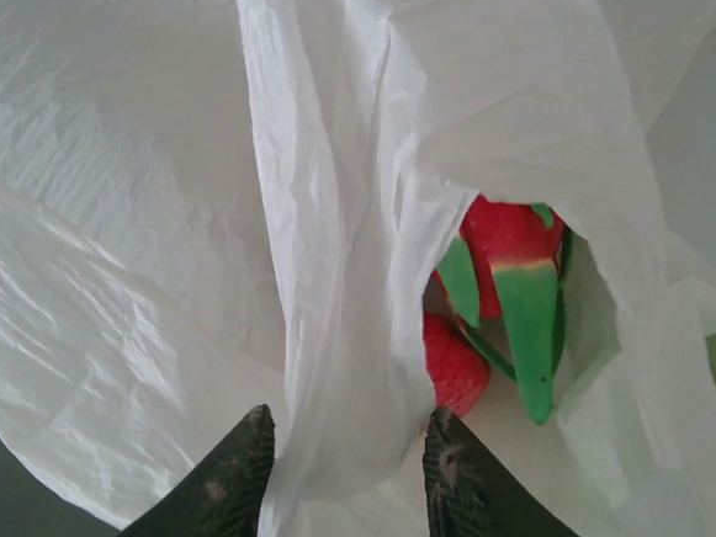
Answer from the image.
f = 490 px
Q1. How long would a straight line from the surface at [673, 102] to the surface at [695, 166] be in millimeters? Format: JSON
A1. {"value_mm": 40}

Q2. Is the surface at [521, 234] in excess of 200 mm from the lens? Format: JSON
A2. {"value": true}

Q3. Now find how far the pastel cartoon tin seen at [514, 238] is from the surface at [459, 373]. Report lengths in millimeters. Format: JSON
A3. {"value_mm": null}

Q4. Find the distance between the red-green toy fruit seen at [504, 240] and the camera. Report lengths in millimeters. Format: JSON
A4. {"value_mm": 240}

